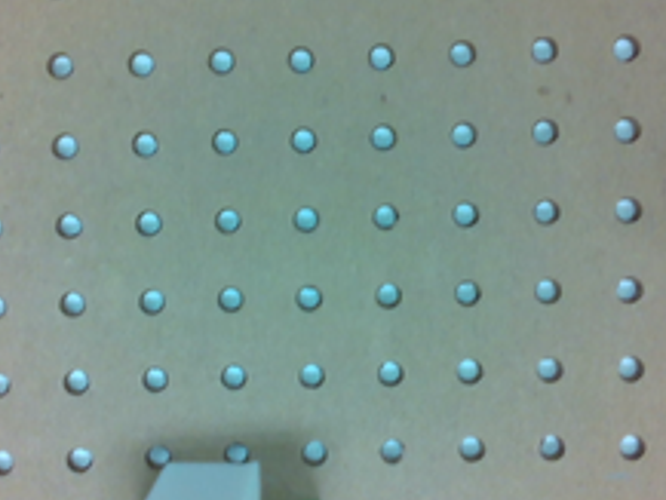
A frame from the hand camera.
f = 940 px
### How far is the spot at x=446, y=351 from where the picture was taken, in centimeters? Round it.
approximately 30 centimeters

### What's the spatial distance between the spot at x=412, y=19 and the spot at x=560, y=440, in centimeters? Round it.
approximately 14 centimeters

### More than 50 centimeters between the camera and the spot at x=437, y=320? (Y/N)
N

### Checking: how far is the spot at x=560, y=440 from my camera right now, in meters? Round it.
approximately 0.30 meters

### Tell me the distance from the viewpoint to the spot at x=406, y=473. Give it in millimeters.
approximately 303 millimeters

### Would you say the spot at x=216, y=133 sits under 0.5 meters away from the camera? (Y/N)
Y

